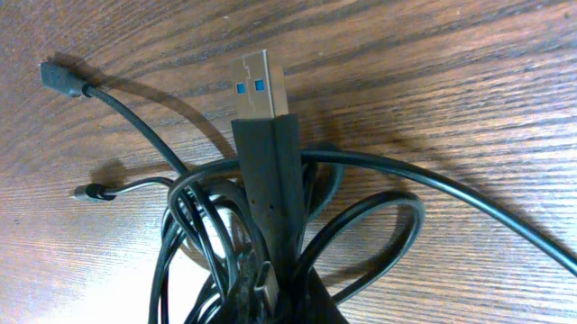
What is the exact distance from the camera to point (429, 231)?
87 millimetres

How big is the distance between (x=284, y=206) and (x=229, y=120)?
0.048m

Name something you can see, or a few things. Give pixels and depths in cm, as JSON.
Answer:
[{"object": "small plug", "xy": [57, 76], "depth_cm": 14.0}, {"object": "tiny plug", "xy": [86, 193], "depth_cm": 16.3}, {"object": "large plug", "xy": [260, 85], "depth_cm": 6.6}]

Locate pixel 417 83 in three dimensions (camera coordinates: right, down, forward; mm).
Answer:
(34, -20, 76)

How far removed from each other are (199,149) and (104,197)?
0.081 meters

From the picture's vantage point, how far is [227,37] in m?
0.096

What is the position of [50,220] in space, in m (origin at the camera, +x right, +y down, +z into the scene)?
(-0.171, 0.043, 0.210)

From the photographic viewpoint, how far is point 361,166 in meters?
0.084

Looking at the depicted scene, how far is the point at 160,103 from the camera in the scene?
12.0 cm

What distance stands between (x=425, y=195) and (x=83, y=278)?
246 millimetres

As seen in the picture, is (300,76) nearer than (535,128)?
No

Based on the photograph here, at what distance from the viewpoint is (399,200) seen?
0.275 ft

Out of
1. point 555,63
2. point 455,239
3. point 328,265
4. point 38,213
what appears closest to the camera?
point 555,63

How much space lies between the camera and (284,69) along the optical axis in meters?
0.091

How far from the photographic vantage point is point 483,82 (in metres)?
0.069

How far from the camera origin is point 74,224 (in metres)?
0.194

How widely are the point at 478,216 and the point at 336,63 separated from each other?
0.058 meters

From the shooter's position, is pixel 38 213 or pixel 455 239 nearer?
pixel 455 239
